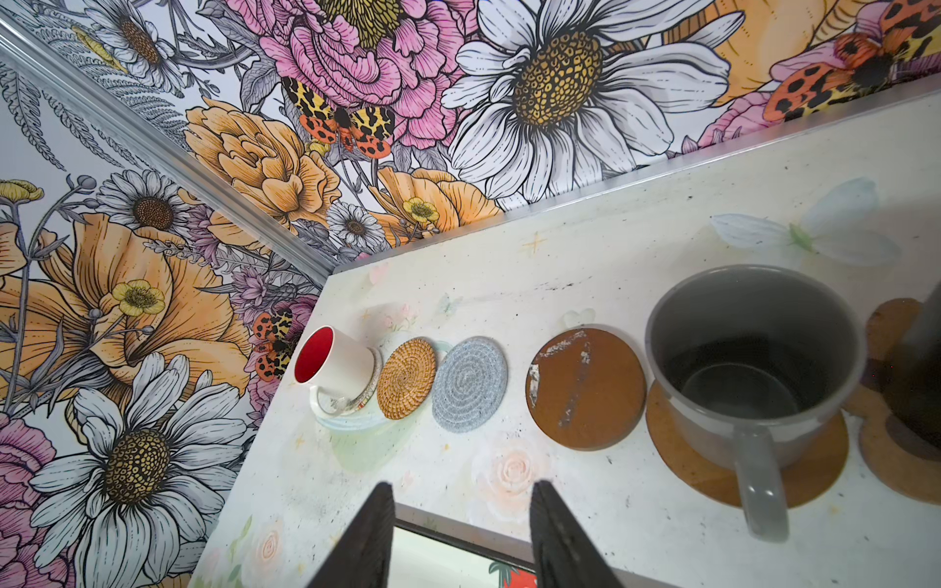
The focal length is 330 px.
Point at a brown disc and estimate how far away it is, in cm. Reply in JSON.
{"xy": [586, 388], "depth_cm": 30.5}
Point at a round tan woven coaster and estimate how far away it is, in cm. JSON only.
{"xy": [407, 378], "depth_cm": 45.4}
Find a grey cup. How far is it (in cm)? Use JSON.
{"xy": [756, 341], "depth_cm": 21.6}
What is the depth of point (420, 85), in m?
0.405
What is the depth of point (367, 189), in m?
0.579
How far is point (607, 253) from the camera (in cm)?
37.6
